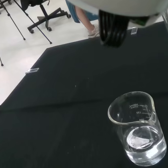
Depth to the surface at (30, 57), please. [cm] Answer in JSON.
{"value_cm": 292.0}
Does the surface at (94, 155) or the surface at (126, 56) sit farther from the camera? Answer in JSON.
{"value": "surface at (126, 56)"}
Straight-line distance, the surface at (9, 107) to the surface at (30, 57)? [cm] Answer in JSON.
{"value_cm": 231.3}
What's the depth of the surface at (23, 51) in this frame? [cm] Answer in JSON.
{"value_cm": 315.1}
Distance from camera: which is greater, the surface at (64, 139) or the surface at (90, 72)? Answer in JSON.
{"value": "surface at (90, 72)"}
Estimate how far the surface at (126, 56) lies from the surface at (90, 72) in the physical scene. [cm] Answer in JSON.
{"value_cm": 10.8}
